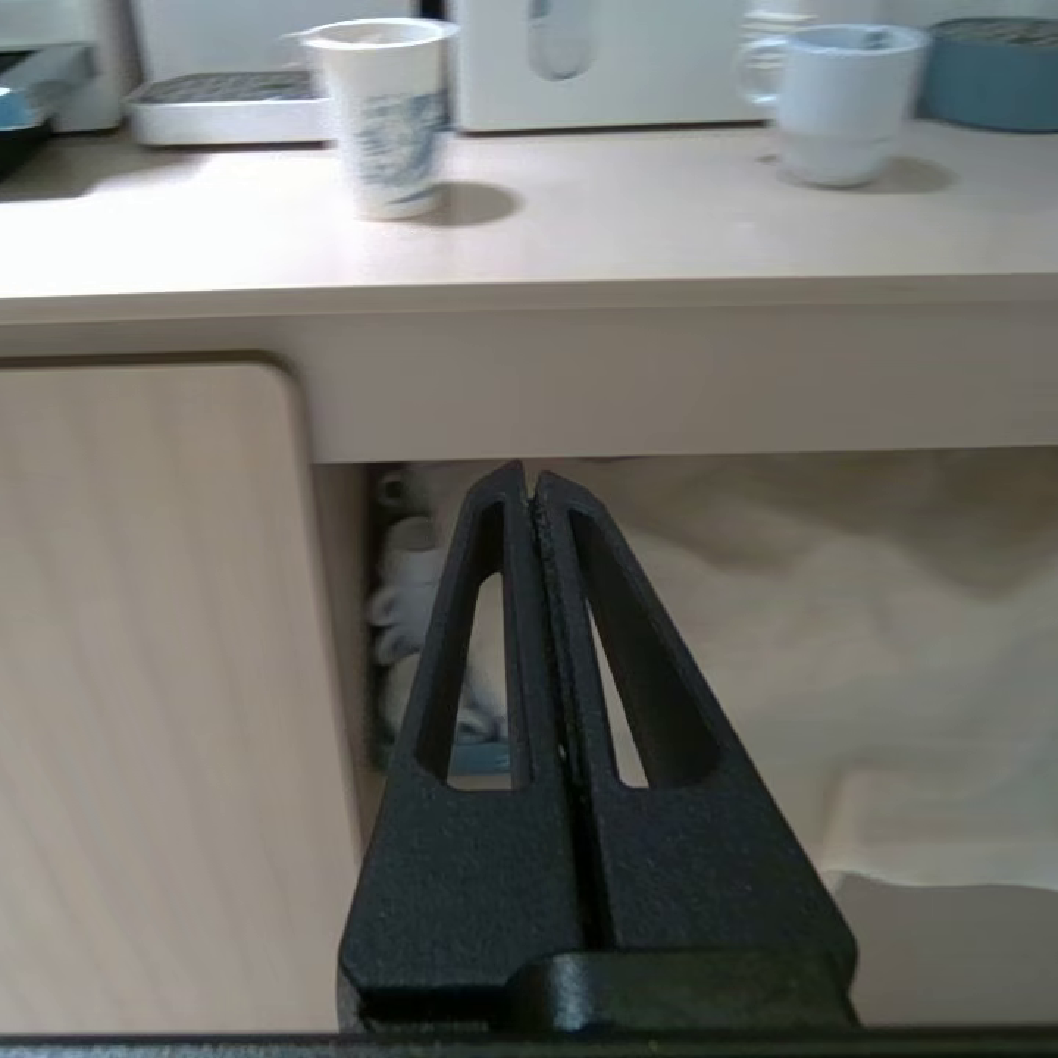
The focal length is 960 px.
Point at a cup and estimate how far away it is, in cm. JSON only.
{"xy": [829, 75], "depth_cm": 51.9}
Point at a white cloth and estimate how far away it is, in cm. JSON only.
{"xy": [1005, 629], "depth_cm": 74.4}
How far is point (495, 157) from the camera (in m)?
0.61
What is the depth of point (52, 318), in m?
0.47
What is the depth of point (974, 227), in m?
0.51
